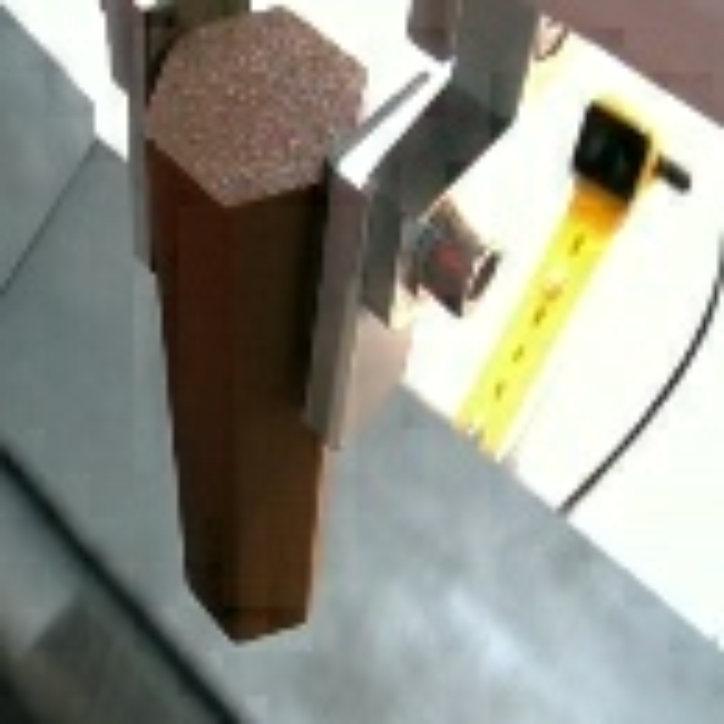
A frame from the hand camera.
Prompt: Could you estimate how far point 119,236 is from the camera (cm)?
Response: about 53.8 centimetres

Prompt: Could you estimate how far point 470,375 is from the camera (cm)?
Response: about 60.0 centimetres

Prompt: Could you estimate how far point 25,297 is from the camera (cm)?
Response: about 48.9 centimetres

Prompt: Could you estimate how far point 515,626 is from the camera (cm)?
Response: about 41.6 centimetres

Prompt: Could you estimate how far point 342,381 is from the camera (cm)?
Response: about 12.5 centimetres

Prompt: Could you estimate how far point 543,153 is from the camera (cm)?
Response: about 64.3 centimetres

